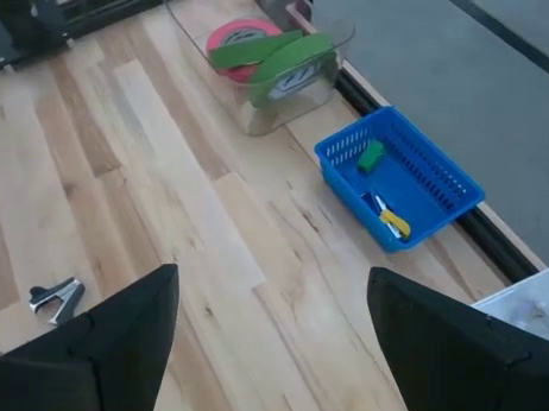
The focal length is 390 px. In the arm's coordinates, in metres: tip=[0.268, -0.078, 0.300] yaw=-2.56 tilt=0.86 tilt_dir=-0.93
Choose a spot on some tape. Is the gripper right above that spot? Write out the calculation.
Tape: at (302, 59)
Where the gripper would land: (271, 385)
Error right in the picture ≈ 0.048 m
Error up in the picture ≈ 0.324 m
Picture right, in the arm's axes = (cos(yaw), sin(yaw)) = (cos(-2.56), sin(-2.56)) = (-0.836, -0.549)
Picture up, in the arm's axes = (-sin(yaw), cos(yaw)) = (0.549, -0.836)
Move = error right × picture right + error up × picture up = 0.048 × (-0.836, -0.549) + 0.324 × (0.549, -0.836) = (0.138, -0.297) m
Goal = tip + move = (0.268, -0.078) + (0.138, -0.297) = (0.406, -0.375) m
Length of the move = √(0.138² + (-0.297)²) = 0.327 m
Lined up (within 0.02 m)? 0.327 ≥ 0.02, so no
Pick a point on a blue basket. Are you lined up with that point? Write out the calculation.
Blue basket: at (418, 182)
Where the gripper would land: (271, 385)
Error right in the picture ≈ 0.187 m
Error up in the picture ≈ 0.222 m
Picture right, in the arm's axes = (cos(yaw), sin(yaw)) = (cos(-2.56), sin(-2.56)) = (-0.836, -0.549)
Picture up, in the arm's axes = (-sin(yaw), cos(yaw)) = (0.549, -0.836)
Move = error right × picture right + error up × picture up = 0.187 × (-0.836, -0.549) + 0.222 × (0.549, -0.836) = (-0.034, -0.288) m
Goal = tip + move = (0.268, -0.078) + (-0.034, -0.288) = (0.234, -0.366) m
Length of the move = √((-0.034)² + (-0.288)²) = 0.290 m
Lined up (within 0.02 m)? 0.290 ≥ 0.02, so no
